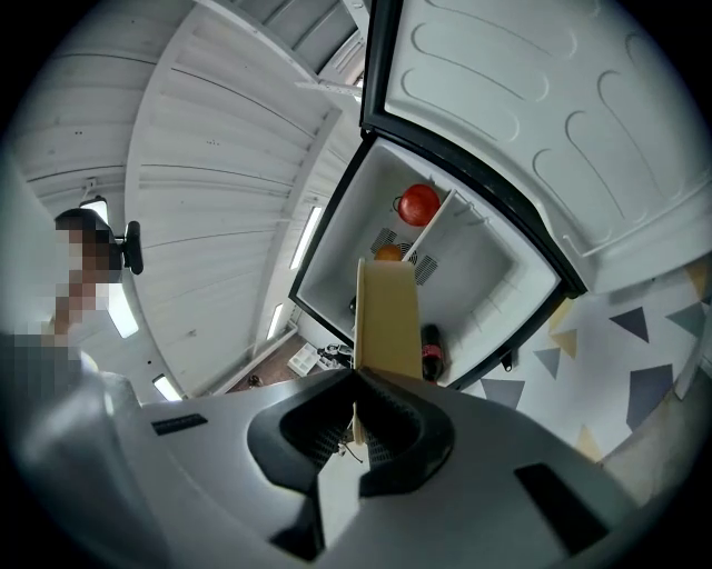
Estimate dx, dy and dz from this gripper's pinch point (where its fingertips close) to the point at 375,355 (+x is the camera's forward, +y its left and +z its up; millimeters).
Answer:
(7, -20, 3)

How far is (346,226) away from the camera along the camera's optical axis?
361 mm

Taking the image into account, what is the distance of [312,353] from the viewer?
4773mm

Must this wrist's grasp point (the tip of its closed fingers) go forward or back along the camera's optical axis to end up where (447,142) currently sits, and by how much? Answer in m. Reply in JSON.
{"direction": "forward", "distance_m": 0.049}

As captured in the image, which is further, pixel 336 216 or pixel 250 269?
pixel 250 269

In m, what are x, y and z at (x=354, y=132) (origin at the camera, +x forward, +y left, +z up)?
(2.193, 0.044, 2.477)

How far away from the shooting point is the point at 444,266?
44.3cm

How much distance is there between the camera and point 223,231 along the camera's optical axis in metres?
1.586

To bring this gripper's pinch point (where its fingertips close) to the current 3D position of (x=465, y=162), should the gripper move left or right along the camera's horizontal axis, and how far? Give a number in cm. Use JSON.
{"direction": "right", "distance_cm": 14.3}

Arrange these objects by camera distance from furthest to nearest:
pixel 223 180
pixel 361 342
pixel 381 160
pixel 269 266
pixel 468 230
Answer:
pixel 269 266
pixel 223 180
pixel 468 230
pixel 381 160
pixel 361 342

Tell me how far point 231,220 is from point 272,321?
256.3 cm

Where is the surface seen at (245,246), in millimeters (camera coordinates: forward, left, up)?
(2032, 1530, 526)

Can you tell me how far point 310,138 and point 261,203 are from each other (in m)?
1.075

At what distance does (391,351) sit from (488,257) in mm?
450

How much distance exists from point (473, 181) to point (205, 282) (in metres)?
2.589

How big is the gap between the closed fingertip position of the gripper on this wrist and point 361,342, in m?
0.017

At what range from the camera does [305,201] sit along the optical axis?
2.521 meters

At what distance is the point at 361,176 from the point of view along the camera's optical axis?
0.272m

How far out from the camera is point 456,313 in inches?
18.32

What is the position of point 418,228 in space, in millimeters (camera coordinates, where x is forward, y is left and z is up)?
(440, -172, 156)

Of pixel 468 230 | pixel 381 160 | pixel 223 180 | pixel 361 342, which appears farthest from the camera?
pixel 223 180

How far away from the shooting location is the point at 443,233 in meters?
0.418

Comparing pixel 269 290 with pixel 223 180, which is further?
pixel 269 290

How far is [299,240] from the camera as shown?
2.572m

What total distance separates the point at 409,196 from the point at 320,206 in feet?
10.260

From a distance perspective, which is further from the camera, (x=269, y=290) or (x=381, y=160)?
(x=269, y=290)

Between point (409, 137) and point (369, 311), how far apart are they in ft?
0.771
